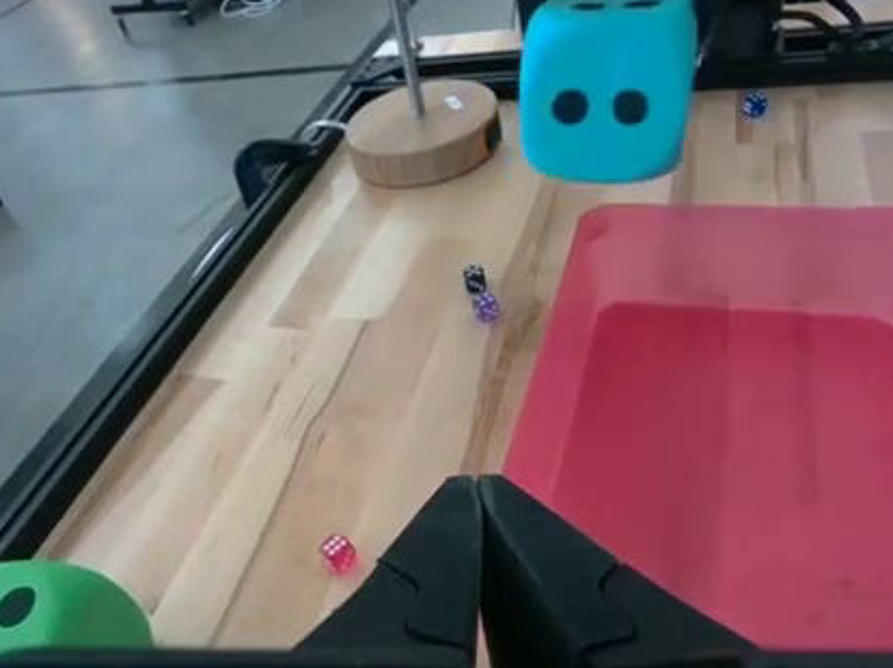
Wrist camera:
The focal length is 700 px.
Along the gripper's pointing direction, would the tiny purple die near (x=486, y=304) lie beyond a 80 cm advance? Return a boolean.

false

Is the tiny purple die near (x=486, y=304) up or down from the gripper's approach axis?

To aim directly at the tiny purple die near (x=486, y=304), the end effector must shift, in its own frame, down.

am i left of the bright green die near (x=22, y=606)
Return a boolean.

false

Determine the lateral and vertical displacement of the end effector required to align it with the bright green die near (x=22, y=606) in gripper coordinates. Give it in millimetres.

The sideways and vertical offset from the gripper's axis to the bright green die near (x=22, y=606) is 168 mm to the left and 126 mm down.

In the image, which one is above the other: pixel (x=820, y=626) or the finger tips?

In the image, the finger tips are above pixel (x=820, y=626).

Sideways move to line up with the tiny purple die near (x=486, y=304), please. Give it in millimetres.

Roughly 36 mm to the right for the tiny purple die near (x=486, y=304).

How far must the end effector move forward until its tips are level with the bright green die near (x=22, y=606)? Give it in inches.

Around 5.3 in to go.

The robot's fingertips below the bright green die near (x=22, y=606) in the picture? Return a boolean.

False.

